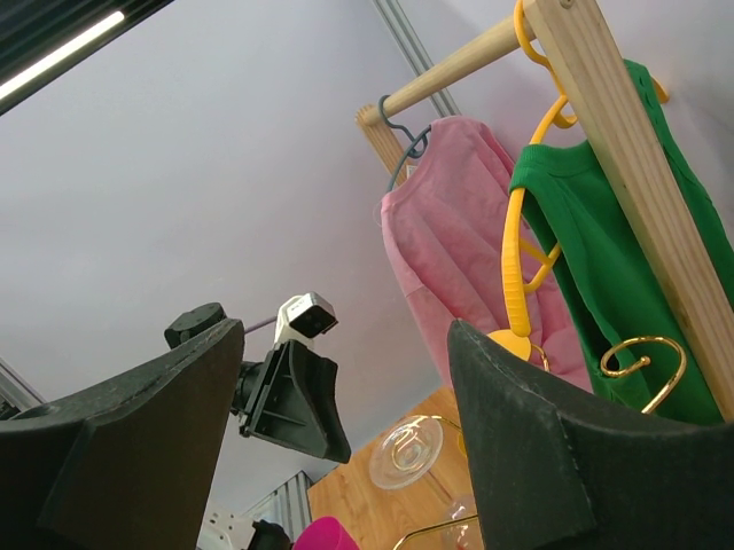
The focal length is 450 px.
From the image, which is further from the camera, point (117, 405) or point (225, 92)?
point (225, 92)

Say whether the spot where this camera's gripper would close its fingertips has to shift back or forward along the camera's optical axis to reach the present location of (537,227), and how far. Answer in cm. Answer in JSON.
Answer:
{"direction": "forward", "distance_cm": 20.3}

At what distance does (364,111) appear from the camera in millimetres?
812

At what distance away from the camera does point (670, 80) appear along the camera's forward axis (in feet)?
1.636

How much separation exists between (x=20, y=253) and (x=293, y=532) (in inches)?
29.46

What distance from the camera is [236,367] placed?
142 mm

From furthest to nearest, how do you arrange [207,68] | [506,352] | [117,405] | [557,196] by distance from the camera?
[207,68], [557,196], [506,352], [117,405]

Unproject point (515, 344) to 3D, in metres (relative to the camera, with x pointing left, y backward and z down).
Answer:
(-0.131, -0.383, 0.062)

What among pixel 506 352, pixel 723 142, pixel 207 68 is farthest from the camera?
pixel 207 68

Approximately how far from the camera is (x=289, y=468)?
103.4 cm

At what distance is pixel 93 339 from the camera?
881 mm

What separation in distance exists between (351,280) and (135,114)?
1.740ft

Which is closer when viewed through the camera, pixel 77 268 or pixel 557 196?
pixel 557 196

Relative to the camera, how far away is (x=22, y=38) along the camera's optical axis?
8.406ft

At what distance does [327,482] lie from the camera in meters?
0.953

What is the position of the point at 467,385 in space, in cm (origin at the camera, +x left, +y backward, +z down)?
(-2.9, -12.4, 3.2)

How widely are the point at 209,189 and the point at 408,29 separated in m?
0.514

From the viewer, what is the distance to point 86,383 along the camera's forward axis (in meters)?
0.891

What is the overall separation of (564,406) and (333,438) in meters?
0.377

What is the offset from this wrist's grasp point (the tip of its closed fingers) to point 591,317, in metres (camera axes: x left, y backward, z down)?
(-0.203, -0.234, 0.020)

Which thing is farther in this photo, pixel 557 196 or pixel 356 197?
pixel 356 197

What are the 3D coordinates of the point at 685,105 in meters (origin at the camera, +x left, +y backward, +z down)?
(-0.365, -0.501, -0.189)

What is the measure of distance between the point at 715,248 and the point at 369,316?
652 mm

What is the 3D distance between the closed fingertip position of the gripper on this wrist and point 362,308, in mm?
853

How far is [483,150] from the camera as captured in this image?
33.03 inches

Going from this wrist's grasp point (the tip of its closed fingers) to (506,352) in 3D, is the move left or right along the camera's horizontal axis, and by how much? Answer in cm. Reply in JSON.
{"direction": "right", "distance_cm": 4.2}

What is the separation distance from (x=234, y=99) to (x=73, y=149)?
30.8 cm
